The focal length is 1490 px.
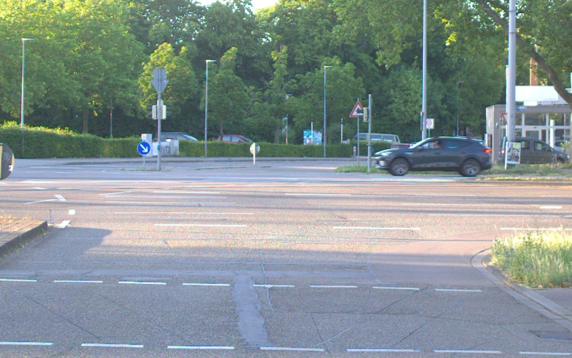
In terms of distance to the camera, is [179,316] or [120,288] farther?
[120,288]

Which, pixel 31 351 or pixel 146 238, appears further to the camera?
pixel 146 238

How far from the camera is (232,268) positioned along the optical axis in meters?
17.7

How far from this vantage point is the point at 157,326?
1280 centimetres

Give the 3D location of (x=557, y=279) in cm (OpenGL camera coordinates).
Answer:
(303, -112, -1665)

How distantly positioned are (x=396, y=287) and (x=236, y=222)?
31.1 ft

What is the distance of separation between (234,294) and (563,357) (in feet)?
15.0

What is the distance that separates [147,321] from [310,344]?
5.61 ft

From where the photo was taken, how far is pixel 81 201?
1204 inches

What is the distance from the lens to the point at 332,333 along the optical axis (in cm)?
1260

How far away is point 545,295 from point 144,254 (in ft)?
18.4

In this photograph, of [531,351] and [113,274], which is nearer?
[531,351]

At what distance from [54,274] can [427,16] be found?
50.6 meters

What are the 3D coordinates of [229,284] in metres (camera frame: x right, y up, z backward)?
(-0.61, -1.14, -16.11)

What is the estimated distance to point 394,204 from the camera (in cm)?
3127

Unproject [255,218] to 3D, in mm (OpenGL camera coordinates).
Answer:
(-546, -705, -26642)

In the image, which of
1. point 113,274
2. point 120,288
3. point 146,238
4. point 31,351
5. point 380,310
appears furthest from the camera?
point 146,238

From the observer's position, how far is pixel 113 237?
22.3 metres

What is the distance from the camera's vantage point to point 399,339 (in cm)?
1229

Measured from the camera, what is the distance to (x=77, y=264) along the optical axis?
1770cm

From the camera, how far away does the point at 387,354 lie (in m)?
11.4

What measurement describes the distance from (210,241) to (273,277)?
17.3 ft

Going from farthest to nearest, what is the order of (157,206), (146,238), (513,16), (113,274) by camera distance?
(513,16) > (157,206) > (146,238) > (113,274)
